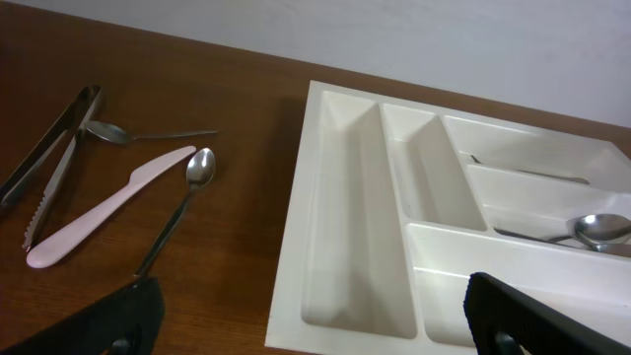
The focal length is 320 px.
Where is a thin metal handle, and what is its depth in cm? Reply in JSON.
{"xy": [175, 217], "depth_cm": 27.8}
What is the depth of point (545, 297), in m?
0.292
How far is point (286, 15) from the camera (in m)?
0.544
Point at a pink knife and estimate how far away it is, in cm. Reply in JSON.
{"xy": [55, 247], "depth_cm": 23.2}
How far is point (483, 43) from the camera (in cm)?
56.1
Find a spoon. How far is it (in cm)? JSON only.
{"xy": [200, 169], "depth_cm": 30.7}
